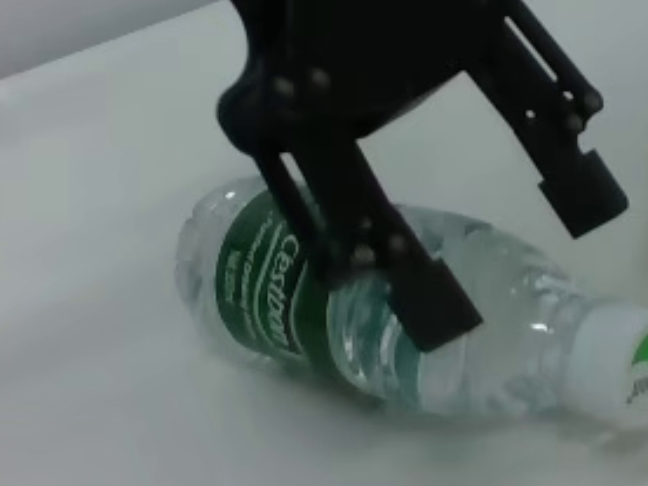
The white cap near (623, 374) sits 0.368 m from the camera.
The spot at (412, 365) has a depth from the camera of 0.406 m.
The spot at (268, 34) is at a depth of 0.330 m.
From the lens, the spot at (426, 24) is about 0.329 m away.
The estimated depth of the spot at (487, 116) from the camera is 0.638 m.
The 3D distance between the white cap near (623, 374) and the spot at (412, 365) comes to 0.065 m.
